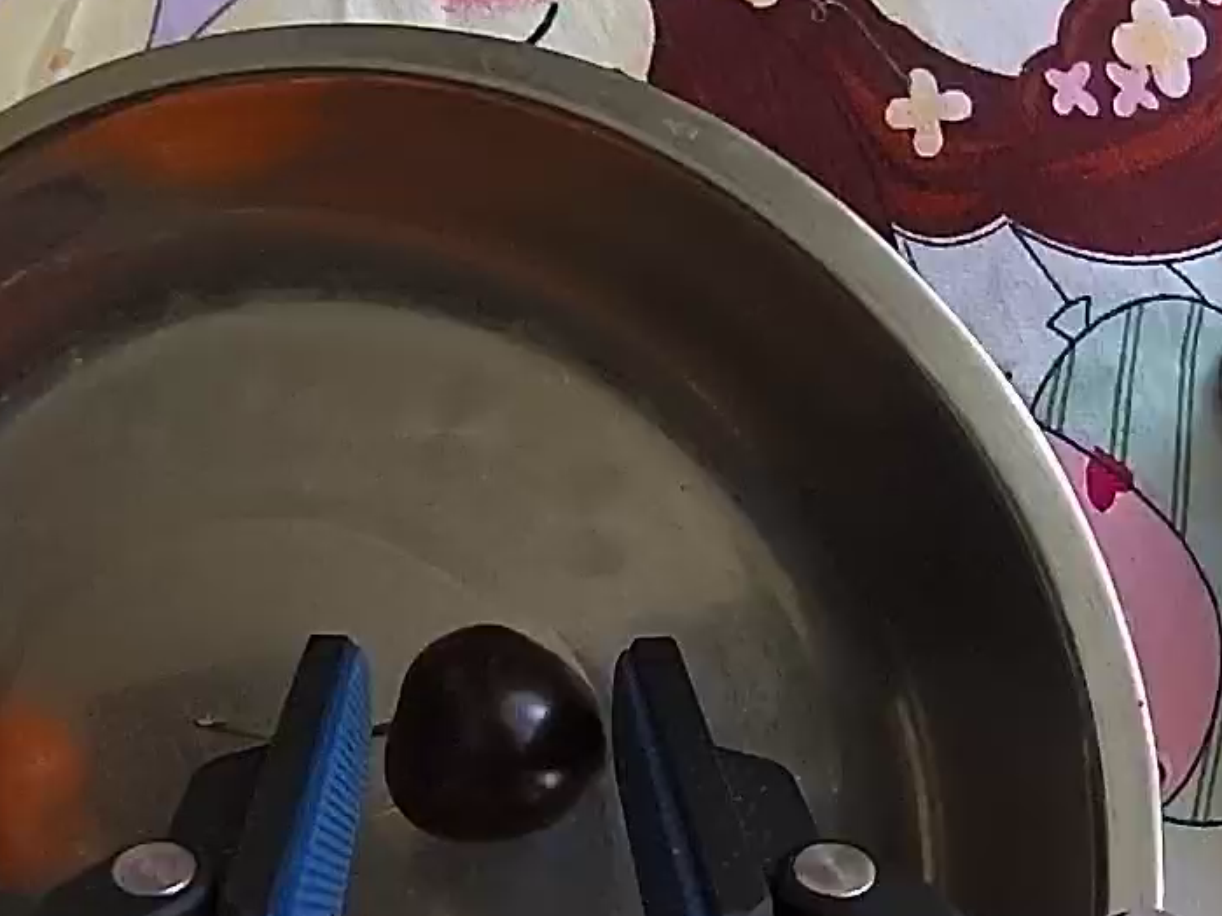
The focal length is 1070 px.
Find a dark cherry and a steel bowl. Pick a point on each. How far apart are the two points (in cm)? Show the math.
Dark cherry: at (493, 742), depth: about 12.2 cm
Steel bowl: at (242, 346), depth: about 16.6 cm
Difference in the image plane: about 6.2 cm
Depth difference = 16.6 - 12.2 = 4.4 cm
Total distance = sqrt(difference in the image plane^2 + depth difference^2) = sqrt(6.2^2 + 4.4^2) = 7.6 cm
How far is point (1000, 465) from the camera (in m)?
0.10
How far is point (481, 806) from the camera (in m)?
0.12
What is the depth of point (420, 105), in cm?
13.9
